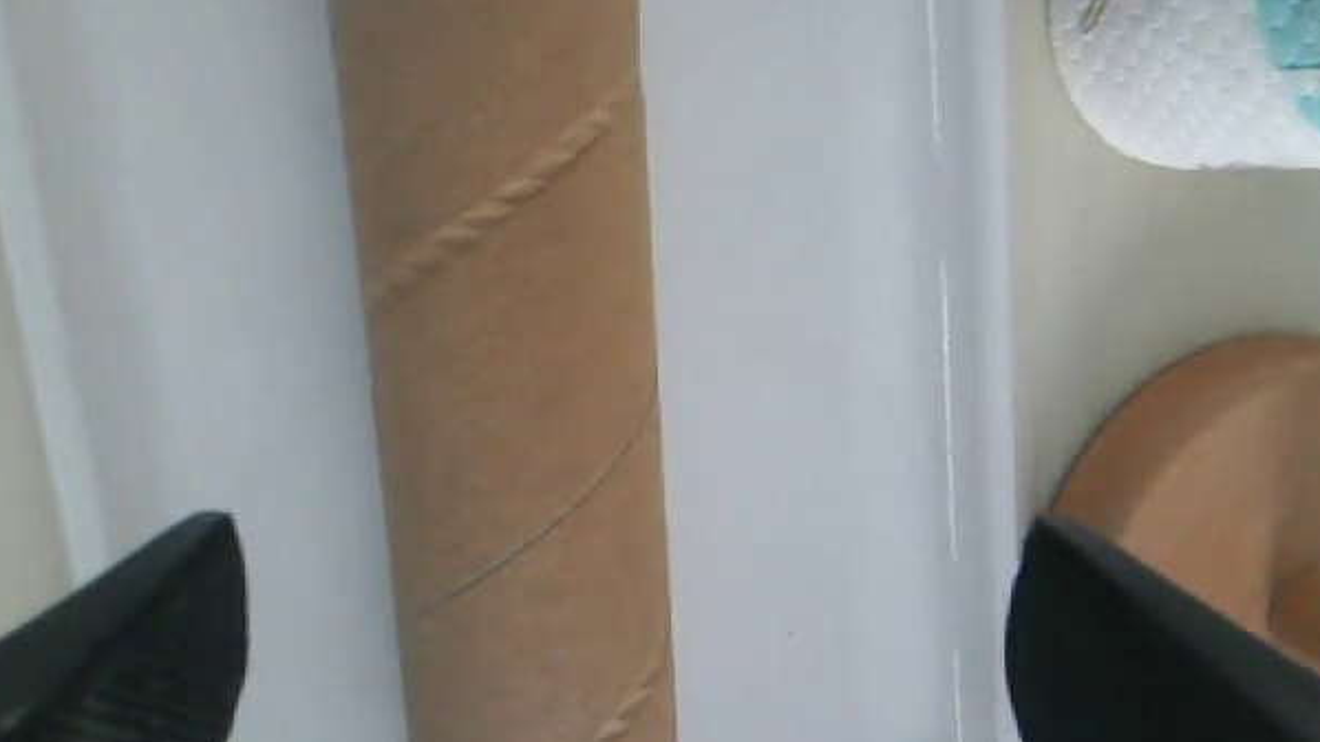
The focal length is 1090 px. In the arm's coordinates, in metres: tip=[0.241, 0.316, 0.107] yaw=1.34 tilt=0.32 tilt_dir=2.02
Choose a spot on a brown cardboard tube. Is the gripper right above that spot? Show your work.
Brown cardboard tube: at (504, 327)
Going straight down, the gripper lands at: (550, 455)
Error right in the picture ≈ -0.007 m
Error up in the picture ≈ 0.021 m
Picture right, in the arm's axes = (cos(yaw), sin(yaw)) = (cos(1.34), sin(1.34)) = (0.229, 0.973)
Picture up, in the arm's axes = (-sin(yaw), cos(yaw)) = (-0.973, 0.229)
Move = error right × picture right + error up × picture up = -0.007 × (0.229, 0.973) + 0.021 × (-0.973, 0.229) = (-0.022, -0.002) m
New position = tip + move = (0.241, 0.316) + (-0.022, -0.002) = (0.219, 0.314) m
Length of the move = √((-0.022)² + (-0.002)²) = 0.022 m
Lined up (within 0.02 m)? 0.022 ≥ 0.02, so no
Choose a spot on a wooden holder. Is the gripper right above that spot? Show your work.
Wooden holder: at (1221, 484)
Going straight down, the gripper lands at: (550, 455)
Error right in the picture ≈ 0.165 m
Error up in the picture ≈ -0.027 m
Picture right, in the arm's axes = (cos(yaw), sin(yaw)) = (cos(1.34), sin(1.34)) = (0.229, 0.973)
Picture up, in the arm's axes = (-sin(yaw), cos(yaw)) = (-0.973, 0.229)
Move = error right × picture right + error up × picture up = 0.165 × (0.229, 0.973) + (-0.027) × (-0.973, 0.229) = (0.064, 0.154) m
New position = tip + move = (0.241, 0.316) + (0.064, 0.154) = (0.305, 0.470) m
Length of the move = √(0.064² + 0.154²) = 0.167 m
Lined up (within 0.02 m)? 0.167 ≥ 0.02, so no
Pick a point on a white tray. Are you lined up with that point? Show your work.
White tray: at (824, 261)
Going straight down, the gripper lands at: (550, 455)
Error right in the picture ≈ 0.073 m
Error up in the picture ≈ 0.023 m
Picture right, in the arm's axes = (cos(yaw), sin(yaw)) = (cos(1.34), sin(1.34)) = (0.229, 0.973)
Picture up, in the arm's axes = (-sin(yaw), cos(yaw)) = (-0.973, 0.229)
Move = error right × picture right + error up × picture up = 0.073 × (0.229, 0.973) + 0.023 × (-0.973, 0.229) = (-0.006, 0.076) m
New position = tip + move = (0.241, 0.316) + (-0.006, 0.076) = (0.235, 0.392) m
Length of the move = √((-0.006)² + 0.076²) = 0.076 m
Lined up (within 0.02 m)? 0.076 ≥ 0.02, so no
